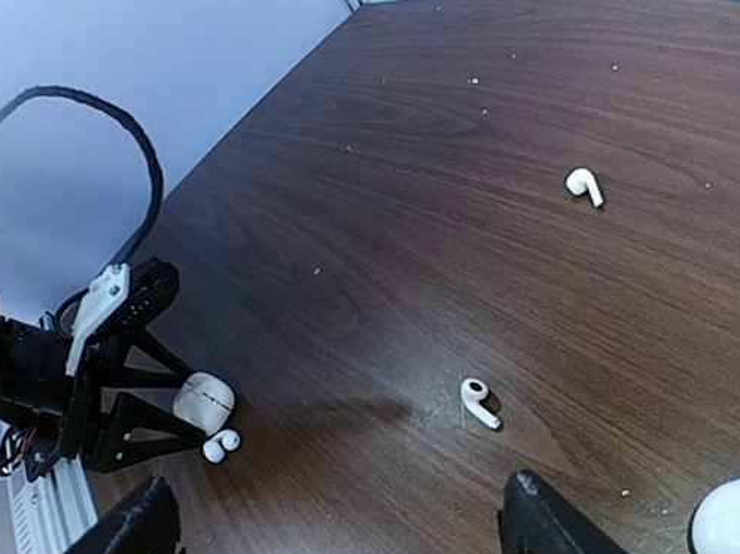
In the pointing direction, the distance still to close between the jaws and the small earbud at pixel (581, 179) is 23.1cm.
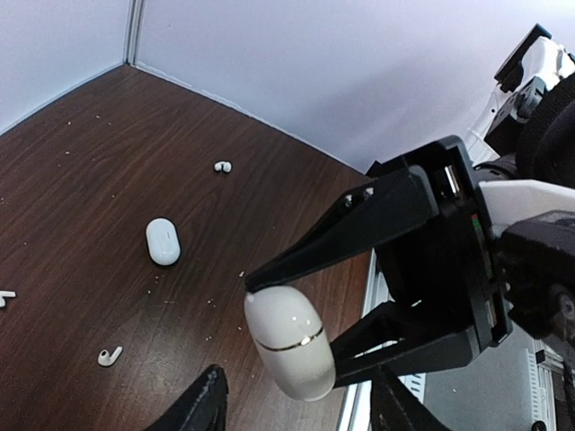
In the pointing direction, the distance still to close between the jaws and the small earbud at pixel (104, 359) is 11.1cm.
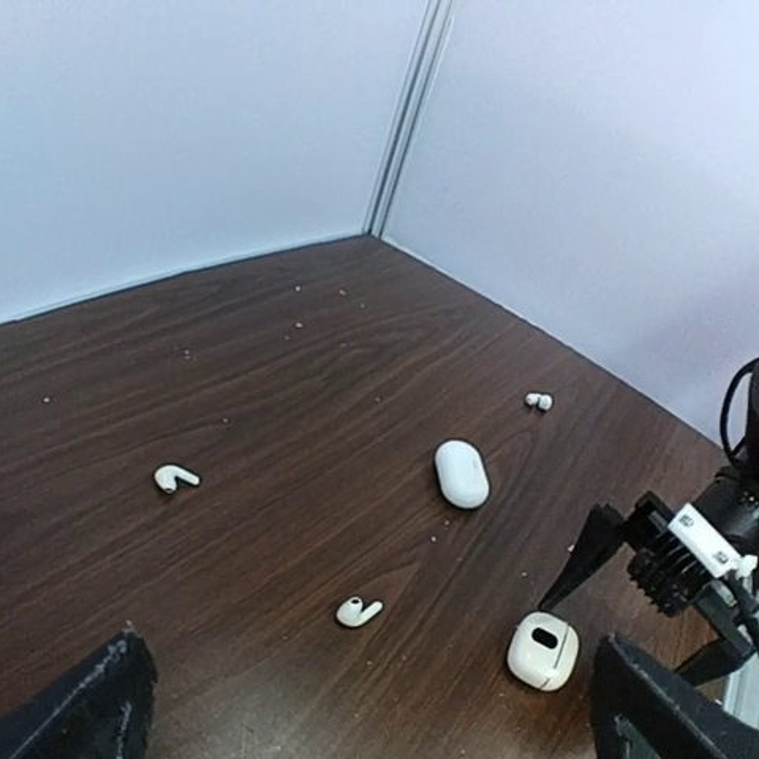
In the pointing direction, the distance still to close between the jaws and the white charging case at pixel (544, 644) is 14.8cm.
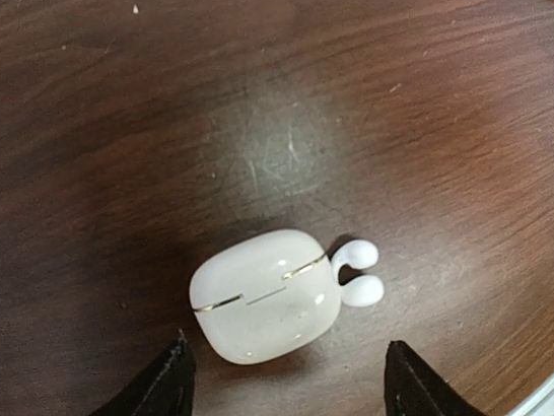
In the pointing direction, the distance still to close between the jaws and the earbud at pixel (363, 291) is 3.9cm.
